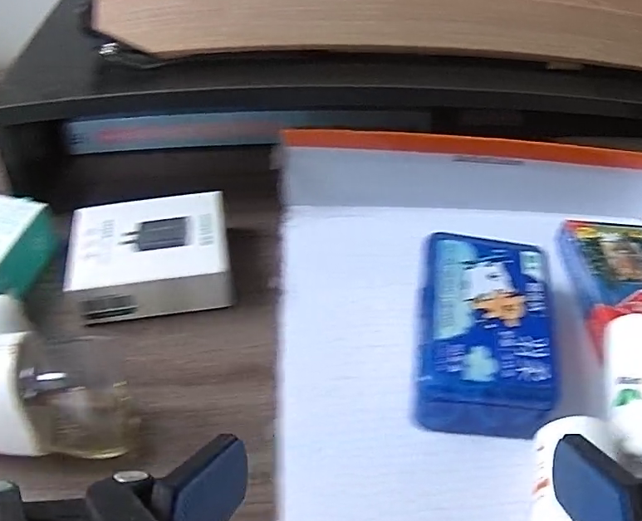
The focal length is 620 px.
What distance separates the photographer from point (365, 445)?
243 mm

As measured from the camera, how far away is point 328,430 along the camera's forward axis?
24.8cm

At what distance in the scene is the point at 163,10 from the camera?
0.980 feet

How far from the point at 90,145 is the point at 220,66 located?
0.392 feet

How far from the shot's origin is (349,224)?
0.336 m

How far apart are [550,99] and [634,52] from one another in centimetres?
7.4

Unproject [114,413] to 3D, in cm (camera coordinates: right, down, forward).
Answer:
(-8.0, 5.7, 22.3)

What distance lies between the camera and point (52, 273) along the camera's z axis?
310mm

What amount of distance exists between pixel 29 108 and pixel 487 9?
0.248m

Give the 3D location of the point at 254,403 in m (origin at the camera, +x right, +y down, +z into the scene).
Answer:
(-0.029, 0.060, 0.259)

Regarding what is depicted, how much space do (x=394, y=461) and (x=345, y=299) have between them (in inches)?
3.47

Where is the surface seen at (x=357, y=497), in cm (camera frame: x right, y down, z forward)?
(1.3, 9.1, 22.7)

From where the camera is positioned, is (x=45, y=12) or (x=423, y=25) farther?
(x=45, y=12)

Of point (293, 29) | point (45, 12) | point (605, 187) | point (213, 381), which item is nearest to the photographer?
point (213, 381)

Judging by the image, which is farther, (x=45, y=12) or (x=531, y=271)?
(x=45, y=12)

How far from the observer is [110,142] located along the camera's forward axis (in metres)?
0.377

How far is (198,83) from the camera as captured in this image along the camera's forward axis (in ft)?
0.981

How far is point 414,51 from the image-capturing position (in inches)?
12.48

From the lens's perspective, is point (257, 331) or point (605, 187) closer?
point (257, 331)

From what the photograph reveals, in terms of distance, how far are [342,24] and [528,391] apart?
0.205 meters

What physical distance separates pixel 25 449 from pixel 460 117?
27.8cm

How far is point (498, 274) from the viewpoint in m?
0.267

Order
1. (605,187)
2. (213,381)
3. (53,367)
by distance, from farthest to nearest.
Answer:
(605,187), (213,381), (53,367)
